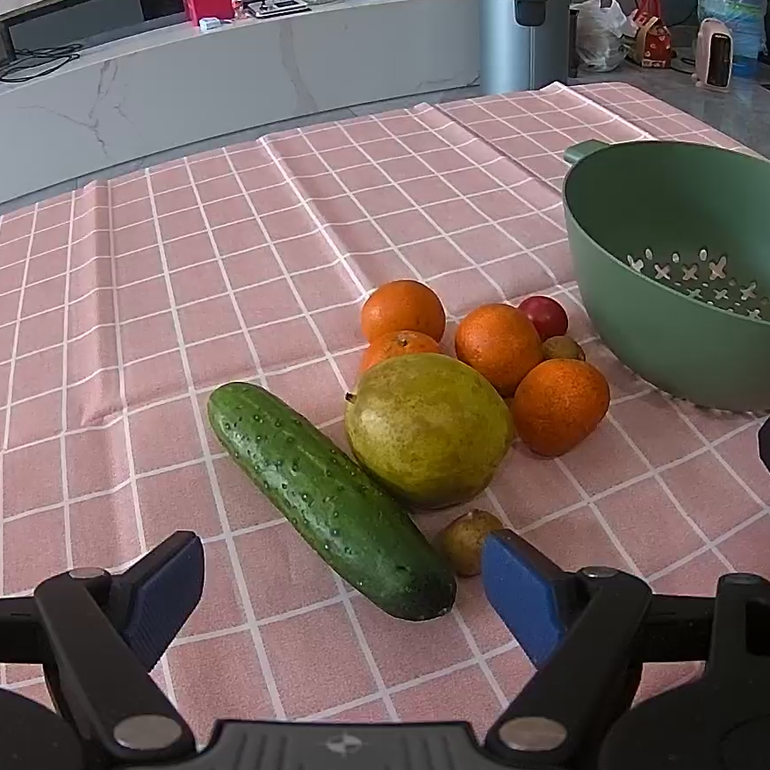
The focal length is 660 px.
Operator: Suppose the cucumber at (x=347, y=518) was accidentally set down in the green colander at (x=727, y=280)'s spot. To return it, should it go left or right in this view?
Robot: left
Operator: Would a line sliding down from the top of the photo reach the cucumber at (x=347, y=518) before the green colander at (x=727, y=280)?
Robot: no
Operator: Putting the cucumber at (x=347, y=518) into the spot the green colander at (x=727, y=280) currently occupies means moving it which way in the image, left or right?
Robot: right
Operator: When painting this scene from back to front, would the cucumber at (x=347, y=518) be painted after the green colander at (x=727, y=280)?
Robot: yes
